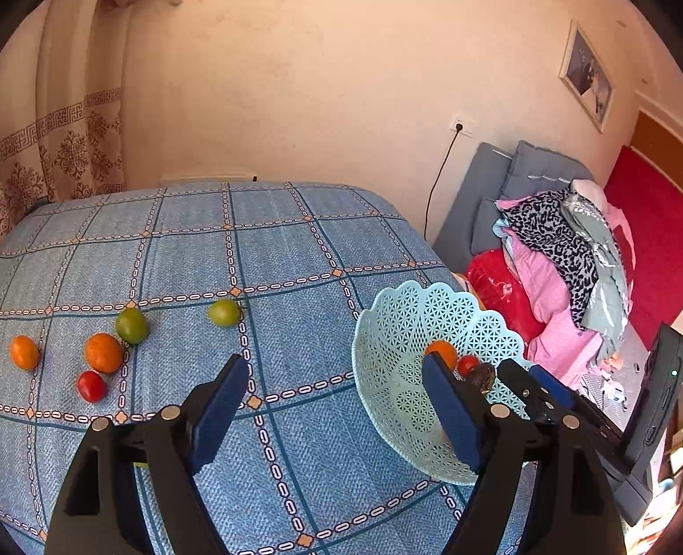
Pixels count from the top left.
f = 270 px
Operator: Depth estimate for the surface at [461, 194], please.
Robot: Approx. 144.4 cm.
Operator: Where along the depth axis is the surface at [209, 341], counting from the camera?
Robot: Approx. 24.1 cm.
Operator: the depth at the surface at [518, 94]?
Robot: Approx. 105.7 cm.
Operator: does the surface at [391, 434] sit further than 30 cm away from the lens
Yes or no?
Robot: No.
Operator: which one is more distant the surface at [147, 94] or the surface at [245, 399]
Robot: The surface at [147, 94].
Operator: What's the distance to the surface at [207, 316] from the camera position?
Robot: Approx. 26.0 cm.
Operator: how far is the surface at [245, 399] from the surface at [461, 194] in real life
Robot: Approx. 158.2 cm.
